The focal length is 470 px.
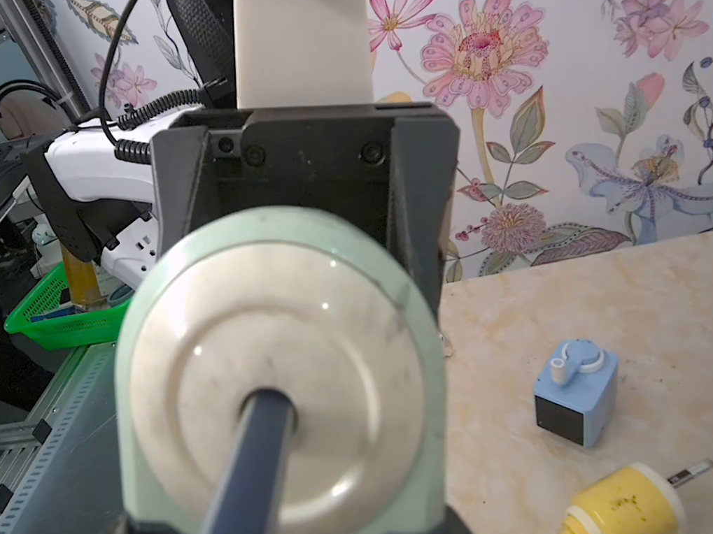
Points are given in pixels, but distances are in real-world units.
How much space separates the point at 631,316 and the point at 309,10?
0.62 m

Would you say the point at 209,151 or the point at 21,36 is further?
the point at 21,36

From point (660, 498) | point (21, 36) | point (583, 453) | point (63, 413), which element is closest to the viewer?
point (660, 498)

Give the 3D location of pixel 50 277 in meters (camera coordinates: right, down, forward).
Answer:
(-0.737, 0.022, 1.022)

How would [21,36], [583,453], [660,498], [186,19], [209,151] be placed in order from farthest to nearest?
[21,36] > [583,453] > [660,498] > [186,19] > [209,151]

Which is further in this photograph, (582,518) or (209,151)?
(582,518)

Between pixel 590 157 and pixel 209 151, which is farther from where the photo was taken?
pixel 590 157

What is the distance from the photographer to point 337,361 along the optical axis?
6.5cm

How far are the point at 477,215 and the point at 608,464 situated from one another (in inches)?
15.25

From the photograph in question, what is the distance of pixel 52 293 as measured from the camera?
1011mm

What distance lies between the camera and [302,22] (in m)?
0.14

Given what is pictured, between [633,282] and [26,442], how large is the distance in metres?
0.96

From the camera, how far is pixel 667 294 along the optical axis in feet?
2.12

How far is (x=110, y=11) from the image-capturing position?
1.994 feet

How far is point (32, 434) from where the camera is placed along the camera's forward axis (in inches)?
28.41

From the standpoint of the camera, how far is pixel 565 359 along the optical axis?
51.3 centimetres

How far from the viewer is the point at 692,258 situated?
68.2cm

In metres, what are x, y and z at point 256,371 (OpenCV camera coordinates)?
(-0.015, 0.014, 0.064)

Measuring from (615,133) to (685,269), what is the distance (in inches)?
7.40

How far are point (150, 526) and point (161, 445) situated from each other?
1.6 centimetres

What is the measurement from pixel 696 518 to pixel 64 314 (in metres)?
1.00

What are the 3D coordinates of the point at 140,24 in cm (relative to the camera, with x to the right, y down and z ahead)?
(-30.5, -31.7, 62.1)

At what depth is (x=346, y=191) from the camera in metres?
0.15
